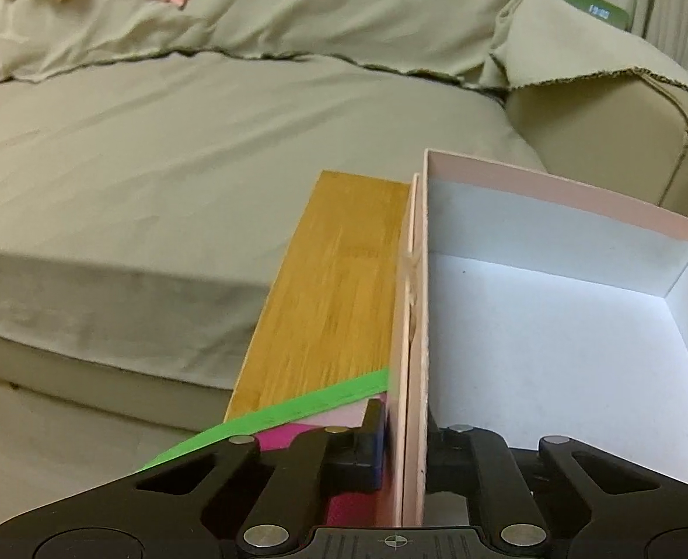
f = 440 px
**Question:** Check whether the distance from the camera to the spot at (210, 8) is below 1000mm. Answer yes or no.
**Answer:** yes

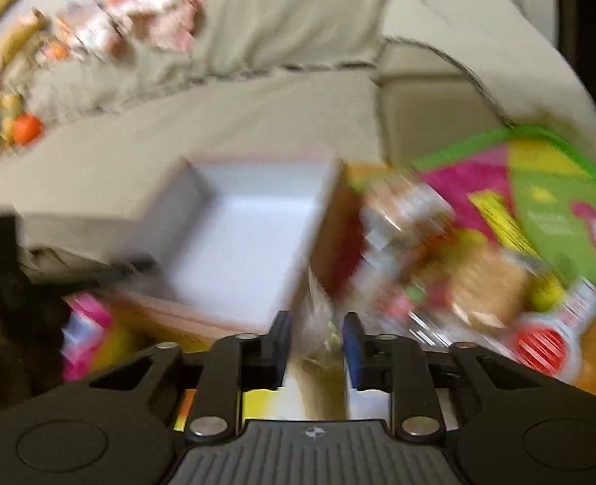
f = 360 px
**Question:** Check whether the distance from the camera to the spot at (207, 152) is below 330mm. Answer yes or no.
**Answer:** no

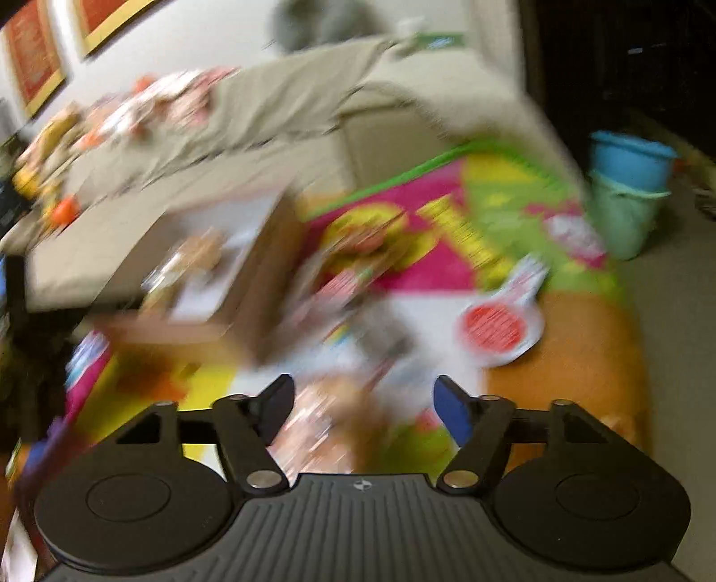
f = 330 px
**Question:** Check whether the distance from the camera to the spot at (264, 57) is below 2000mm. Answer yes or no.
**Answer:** yes

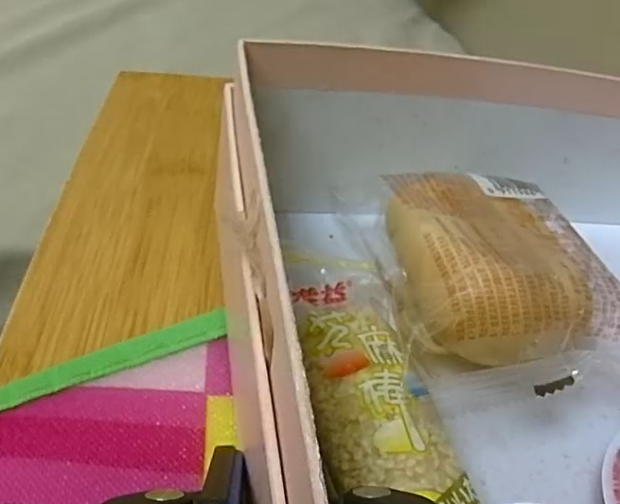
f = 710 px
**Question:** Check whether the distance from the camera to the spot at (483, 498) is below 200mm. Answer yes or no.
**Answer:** yes

